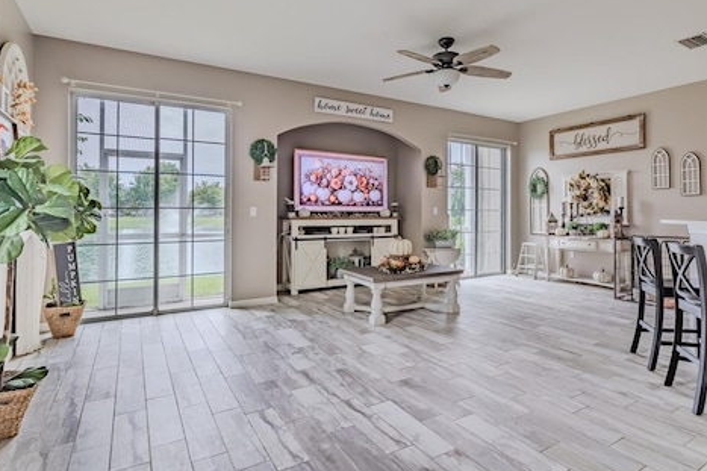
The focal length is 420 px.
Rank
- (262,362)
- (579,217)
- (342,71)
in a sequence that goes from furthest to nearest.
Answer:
1. (579,217)
2. (342,71)
3. (262,362)

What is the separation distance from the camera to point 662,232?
548 centimetres

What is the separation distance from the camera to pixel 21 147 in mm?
2494

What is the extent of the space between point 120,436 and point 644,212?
6.50 m

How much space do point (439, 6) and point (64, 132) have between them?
3884 millimetres

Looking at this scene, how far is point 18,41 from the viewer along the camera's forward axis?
3.89m

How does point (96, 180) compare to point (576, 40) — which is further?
point (96, 180)

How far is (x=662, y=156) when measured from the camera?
5372 millimetres

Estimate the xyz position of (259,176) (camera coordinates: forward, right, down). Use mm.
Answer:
(5424, -1145, -755)

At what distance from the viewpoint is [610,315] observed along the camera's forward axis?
4.41m

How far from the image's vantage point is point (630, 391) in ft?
8.37

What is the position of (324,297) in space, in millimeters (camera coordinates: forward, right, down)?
(5823, -354, 829)

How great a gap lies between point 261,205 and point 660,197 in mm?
5505

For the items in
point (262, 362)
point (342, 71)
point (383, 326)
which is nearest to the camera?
point (262, 362)

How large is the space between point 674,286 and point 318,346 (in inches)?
109

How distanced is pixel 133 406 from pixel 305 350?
1273 mm

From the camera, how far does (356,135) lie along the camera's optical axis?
692cm

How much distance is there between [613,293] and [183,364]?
207 inches

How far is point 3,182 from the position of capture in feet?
7.30

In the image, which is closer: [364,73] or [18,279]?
[18,279]

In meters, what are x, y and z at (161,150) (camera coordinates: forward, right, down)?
(5.02, -2.15, -0.98)

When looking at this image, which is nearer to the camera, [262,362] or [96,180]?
[262,362]

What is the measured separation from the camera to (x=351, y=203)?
6.55 meters
